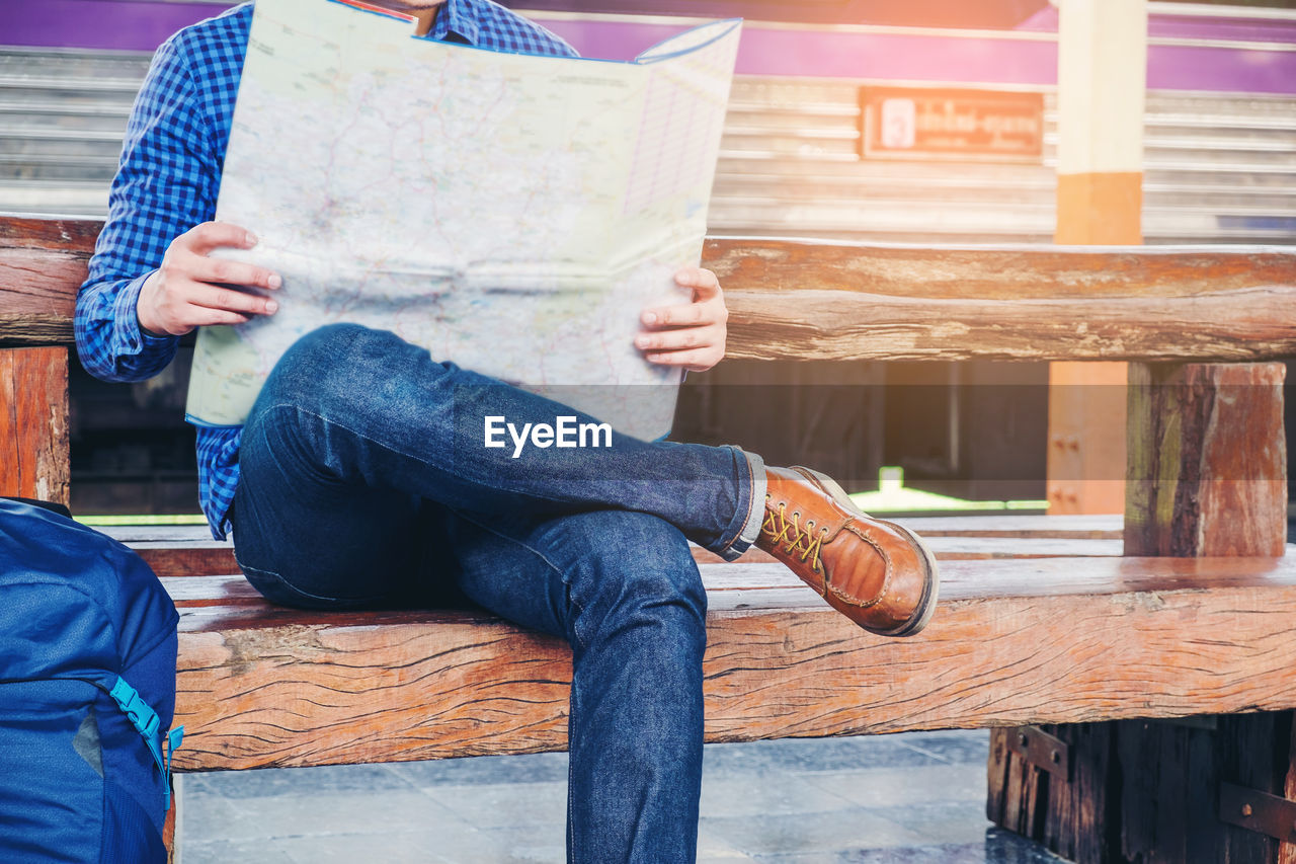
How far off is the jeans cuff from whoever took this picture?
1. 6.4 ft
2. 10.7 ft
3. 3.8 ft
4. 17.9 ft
1

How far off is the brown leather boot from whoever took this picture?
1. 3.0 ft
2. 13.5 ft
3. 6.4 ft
3

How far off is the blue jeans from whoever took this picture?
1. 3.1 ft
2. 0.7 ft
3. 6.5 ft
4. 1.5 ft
3

